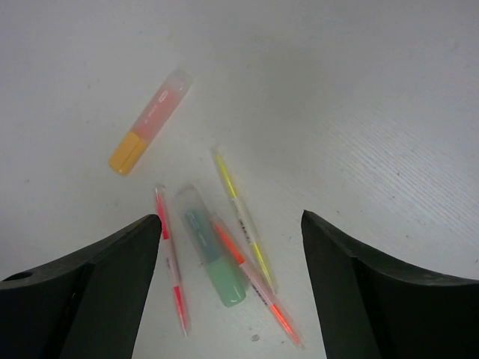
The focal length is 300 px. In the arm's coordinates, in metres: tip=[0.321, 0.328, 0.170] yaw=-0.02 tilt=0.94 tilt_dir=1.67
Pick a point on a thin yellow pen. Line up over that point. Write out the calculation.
Thin yellow pen: pixel (243, 216)
Where the gripper would land: (259, 209)
Error right in the image ≈ -0.016 m
Error up in the image ≈ -0.006 m
Image right, in the arm's axes = (cos(yaw), sin(yaw)) = (cos(-0.02), sin(-0.02)) = (1.000, -0.020)
Image up, in the arm's axes = (-sin(yaw), cos(yaw)) = (0.020, 1.000)
Move = error right × image right + error up × image up = -0.016 × (1.000, -0.020) + (-0.006) × (0.020, 1.000) = (-0.016, -0.006) m
Target = tip + move = (0.321, 0.328) + (-0.016, -0.006) = (0.305, 0.322) m
Distance to move = √((-0.016)² + (-0.006)²) = 0.017 m
Lined up to begin with (within 0.02 m)? 0.017 < 0.02, so yes
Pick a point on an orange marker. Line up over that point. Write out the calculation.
Orange marker: pixel (263, 291)
Where the gripper would land: (259, 209)
Error right in the image ≈ 0.003 m
Error up in the image ≈ -0.078 m
Image right, in the arm's axes = (cos(yaw), sin(yaw)) = (cos(-0.02), sin(-0.02)) = (1.000, -0.020)
Image up, in the arm's axes = (-sin(yaw), cos(yaw)) = (0.020, 1.000)
Move = error right × image right + error up × image up = 0.003 × (1.000, -0.020) + (-0.078) × (0.020, 1.000) = (0.001, -0.078) m
Target = tip + move = (0.321, 0.328) + (0.001, -0.078) = (0.322, 0.250) m
Distance to move = √(0.001² + (-0.078)²) = 0.078 m
Lined up to begin with (within 0.02 m)? 0.078 ≥ 0.02, so no
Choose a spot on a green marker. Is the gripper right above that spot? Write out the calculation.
Green marker: pixel (190, 207)
Where the gripper would land: (259, 209)
Error right in the image ≈ -0.069 m
Error up in the image ≈ 0.004 m
Image right, in the arm's axes = (cos(yaw), sin(yaw)) = (cos(-0.02), sin(-0.02)) = (1.000, -0.020)
Image up, in the arm's axes = (-sin(yaw), cos(yaw)) = (0.020, 1.000)
Move = error right × image right + error up × image up = -0.069 × (1.000, -0.020) + 0.004 × (0.020, 1.000) = (-0.069, 0.005) m
Target = tip + move = (0.321, 0.328) + (-0.069, 0.005) = (0.252, 0.333) m
Distance to move = √((-0.069)² + 0.005²) = 0.069 m
Lined up (within 0.02 m)? 0.069 ≥ 0.02, so no
